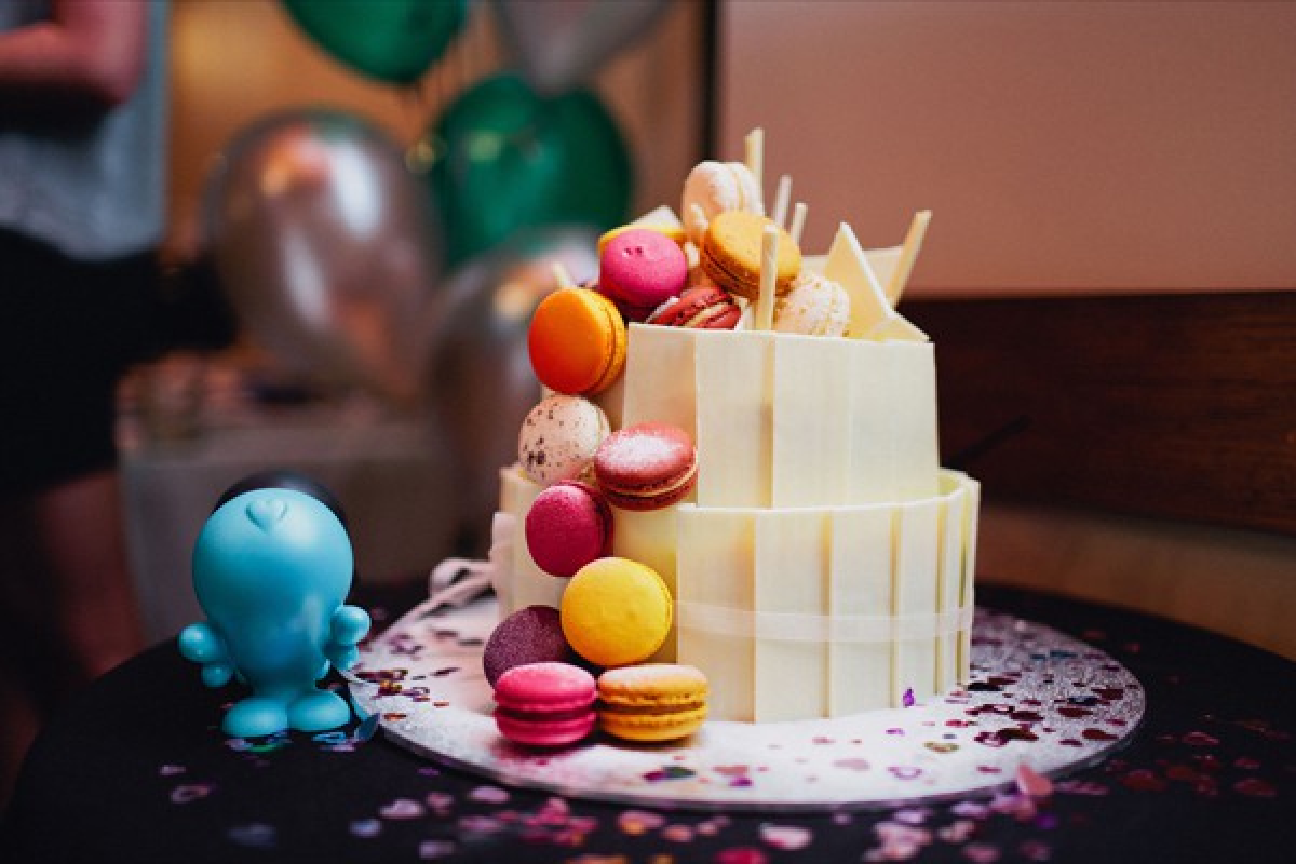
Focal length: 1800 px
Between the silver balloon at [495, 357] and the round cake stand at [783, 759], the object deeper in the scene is the silver balloon.
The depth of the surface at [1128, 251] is 4 feet.
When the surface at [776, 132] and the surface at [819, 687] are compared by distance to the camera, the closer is the surface at [819, 687].
